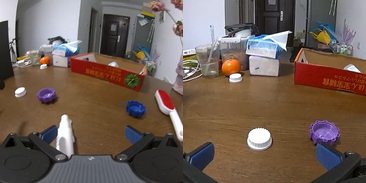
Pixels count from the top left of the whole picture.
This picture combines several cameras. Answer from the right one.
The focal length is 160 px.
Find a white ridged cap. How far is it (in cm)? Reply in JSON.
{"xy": [259, 138], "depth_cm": 25.6}
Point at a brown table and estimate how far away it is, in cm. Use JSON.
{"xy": [244, 102], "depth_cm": 38.7}
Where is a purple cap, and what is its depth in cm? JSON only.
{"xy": [324, 133], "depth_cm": 27.5}
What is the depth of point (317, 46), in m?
2.752
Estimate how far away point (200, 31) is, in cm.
254.7
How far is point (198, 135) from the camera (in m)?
0.282
